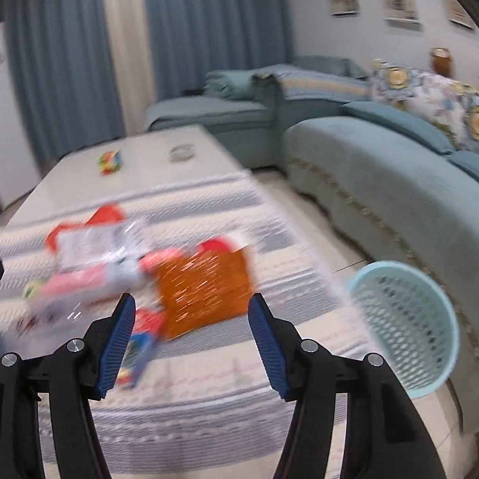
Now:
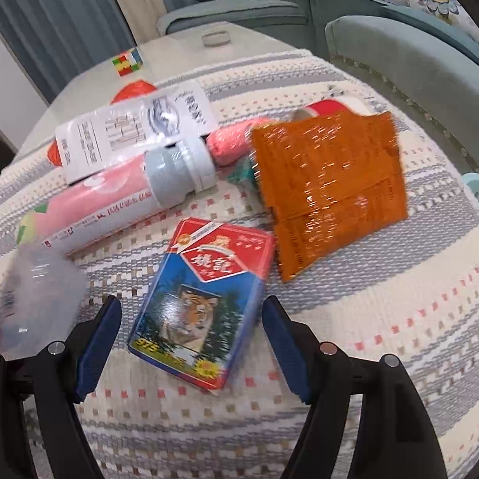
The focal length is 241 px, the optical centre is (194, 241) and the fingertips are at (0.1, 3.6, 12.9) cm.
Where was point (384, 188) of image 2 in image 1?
[235, 293]
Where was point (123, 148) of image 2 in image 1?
[95, 256]
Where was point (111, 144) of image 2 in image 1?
[89, 252]
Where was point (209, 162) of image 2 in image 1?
[140, 274]
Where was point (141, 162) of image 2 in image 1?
[103, 269]
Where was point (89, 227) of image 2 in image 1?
[71, 299]
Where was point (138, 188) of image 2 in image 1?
[100, 283]
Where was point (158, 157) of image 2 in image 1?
[113, 268]
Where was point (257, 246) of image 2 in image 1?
[154, 320]
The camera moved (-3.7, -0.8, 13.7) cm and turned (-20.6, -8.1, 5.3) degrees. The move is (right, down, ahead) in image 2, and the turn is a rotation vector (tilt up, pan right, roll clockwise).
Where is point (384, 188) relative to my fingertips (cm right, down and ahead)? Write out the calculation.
Match in image 1: (235, 293)
Lens distortion: too large to triangulate
Estimated depth ≈ 11.3 cm
Right of the camera ≈ 12.0 cm
Down from the camera ≈ -3.3 cm
Offset = (right, down, depth) - fingertips = (12.0, -3.3, 11.3) - (0.1, 3.6, 12.9) = (11.9, -6.9, -1.6) cm
If I closed now, would that point be between the fingertips? no
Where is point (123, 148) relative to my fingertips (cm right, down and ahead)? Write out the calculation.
Match in image 1: (95, 256)
Lens distortion: too large to triangulate
Estimated depth ≈ 17.0 cm
Right of the camera ≈ -5.5 cm
Down from the camera ≈ -7.2 cm
Offset = (right, down, depth) - fingertips = (-5.5, -7.2, 17.0) - (0.1, 3.6, 12.9) = (-5.6, -10.8, 4.1) cm
If I closed now, would that point be between the fingertips? no
